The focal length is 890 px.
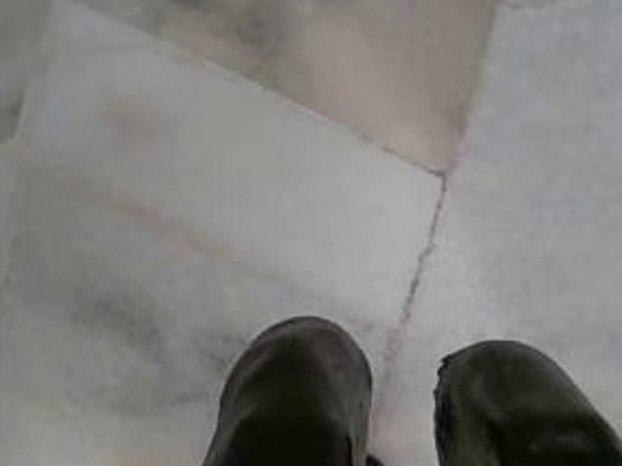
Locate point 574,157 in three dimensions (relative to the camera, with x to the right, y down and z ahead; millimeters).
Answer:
(194, -55, 657)

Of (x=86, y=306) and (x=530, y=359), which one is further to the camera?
(x=86, y=306)

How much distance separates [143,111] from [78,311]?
157 millimetres

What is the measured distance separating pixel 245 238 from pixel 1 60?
0.23 meters

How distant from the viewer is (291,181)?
0.67m

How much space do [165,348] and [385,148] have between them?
219mm

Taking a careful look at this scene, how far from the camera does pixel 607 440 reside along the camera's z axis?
0.07 metres

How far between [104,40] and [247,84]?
113 millimetres

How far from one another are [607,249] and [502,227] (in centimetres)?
7.9

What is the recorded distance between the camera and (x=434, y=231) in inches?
25.79

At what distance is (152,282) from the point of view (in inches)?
26.05

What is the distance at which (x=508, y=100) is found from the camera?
66.5cm

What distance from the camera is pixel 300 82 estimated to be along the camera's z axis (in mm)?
676

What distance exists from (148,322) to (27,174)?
144 millimetres

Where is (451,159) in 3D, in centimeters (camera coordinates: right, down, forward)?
(10.4, -5.3, 66.1)

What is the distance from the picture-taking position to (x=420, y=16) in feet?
2.22

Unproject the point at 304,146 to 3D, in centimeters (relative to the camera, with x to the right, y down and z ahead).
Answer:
(-0.5, -6.3, 66.9)

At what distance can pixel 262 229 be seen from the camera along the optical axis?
0.66 metres

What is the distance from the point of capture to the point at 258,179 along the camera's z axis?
668 millimetres

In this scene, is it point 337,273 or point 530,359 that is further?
point 337,273
